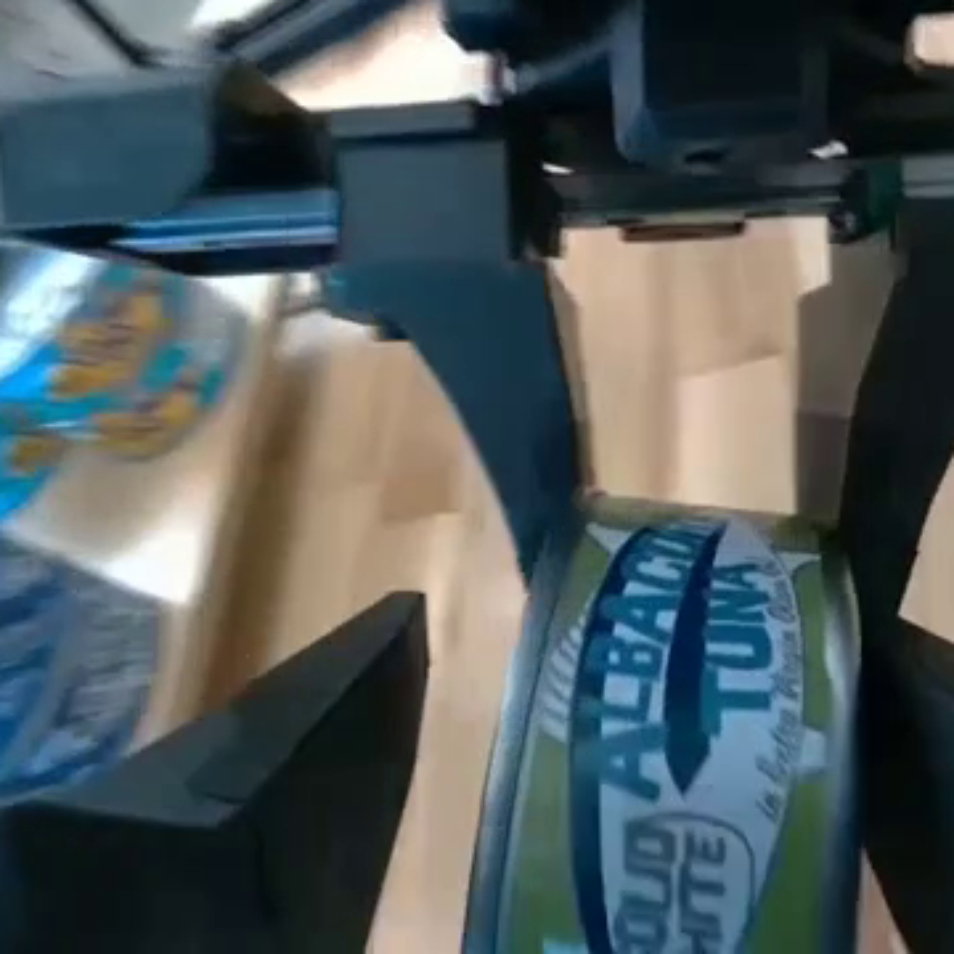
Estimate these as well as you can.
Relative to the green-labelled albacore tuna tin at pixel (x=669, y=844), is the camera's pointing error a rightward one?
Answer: no
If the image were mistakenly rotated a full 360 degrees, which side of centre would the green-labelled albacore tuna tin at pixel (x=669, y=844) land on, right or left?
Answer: right
